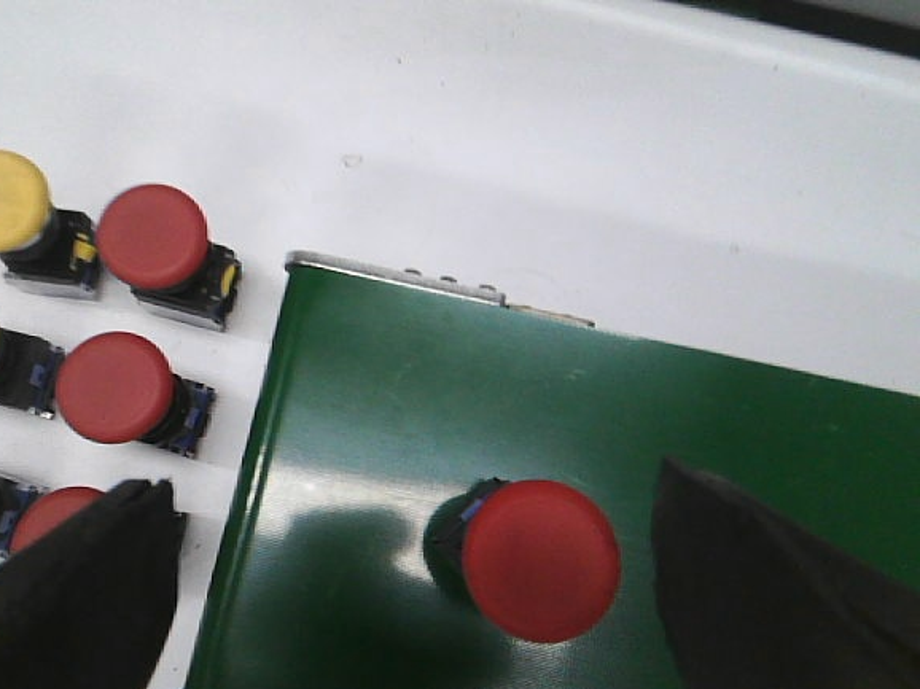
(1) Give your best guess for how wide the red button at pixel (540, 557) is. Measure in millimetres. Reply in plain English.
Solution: The red button at pixel (540, 557) is roughly 36mm across.
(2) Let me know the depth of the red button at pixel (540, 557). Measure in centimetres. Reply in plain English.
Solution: From where the picture was taken, the red button at pixel (540, 557) is about 17.9cm away.
